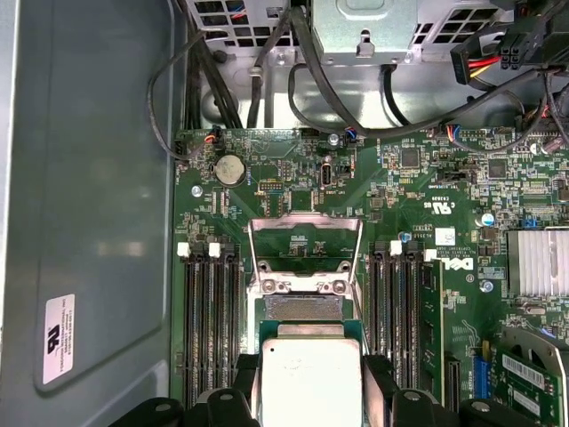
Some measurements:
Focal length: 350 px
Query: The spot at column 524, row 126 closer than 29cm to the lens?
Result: yes
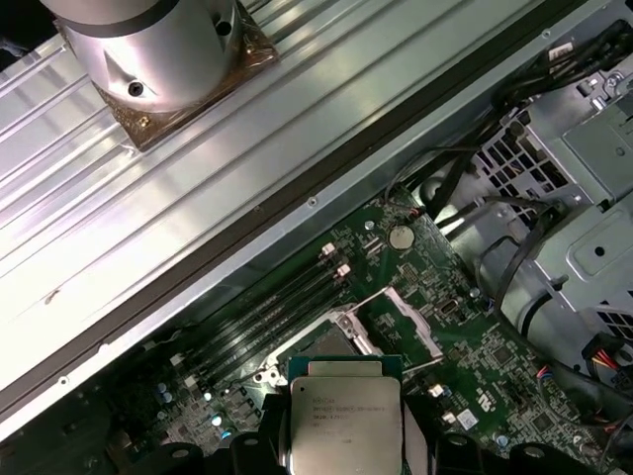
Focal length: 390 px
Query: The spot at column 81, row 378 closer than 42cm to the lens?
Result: yes
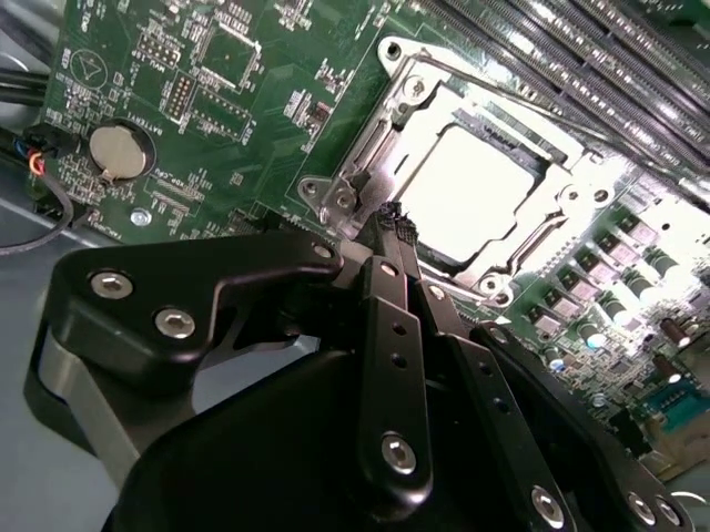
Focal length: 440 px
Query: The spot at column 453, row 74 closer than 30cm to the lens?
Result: yes
